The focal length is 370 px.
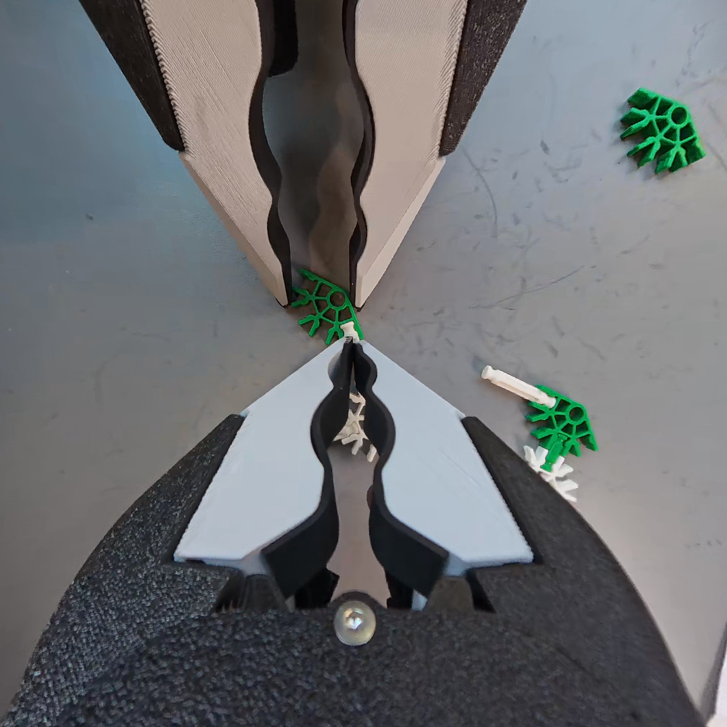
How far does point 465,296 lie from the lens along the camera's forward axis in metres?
0.163

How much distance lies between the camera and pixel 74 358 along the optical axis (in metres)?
0.156

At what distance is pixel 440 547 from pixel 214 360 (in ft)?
0.419

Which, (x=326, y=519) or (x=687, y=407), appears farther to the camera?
(x=687, y=407)

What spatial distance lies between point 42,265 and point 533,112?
0.697 feet

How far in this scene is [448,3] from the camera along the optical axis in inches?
3.33

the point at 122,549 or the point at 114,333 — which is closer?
the point at 122,549

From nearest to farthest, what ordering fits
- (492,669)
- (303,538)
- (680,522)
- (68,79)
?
(492,669), (303,538), (68,79), (680,522)

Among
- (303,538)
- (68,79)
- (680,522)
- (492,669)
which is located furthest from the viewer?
(680,522)

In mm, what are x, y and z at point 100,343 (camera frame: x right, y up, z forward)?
(-113, 8, 156)

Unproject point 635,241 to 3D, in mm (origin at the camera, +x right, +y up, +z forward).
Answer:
(115, 50, 165)

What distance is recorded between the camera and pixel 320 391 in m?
0.105

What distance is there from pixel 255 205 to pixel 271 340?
0.198 feet

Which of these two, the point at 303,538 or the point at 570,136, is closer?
the point at 303,538

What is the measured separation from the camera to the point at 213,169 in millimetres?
105

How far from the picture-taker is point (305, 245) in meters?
0.158

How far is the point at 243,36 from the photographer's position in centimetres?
8.5

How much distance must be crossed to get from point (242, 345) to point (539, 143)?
15.0 cm

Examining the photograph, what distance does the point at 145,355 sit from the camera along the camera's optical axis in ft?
0.516

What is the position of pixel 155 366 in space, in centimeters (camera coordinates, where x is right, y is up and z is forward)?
(-9.1, -0.3, 15.8)

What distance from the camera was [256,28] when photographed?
0.277 feet

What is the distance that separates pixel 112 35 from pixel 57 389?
0.135m

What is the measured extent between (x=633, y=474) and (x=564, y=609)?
0.147 meters
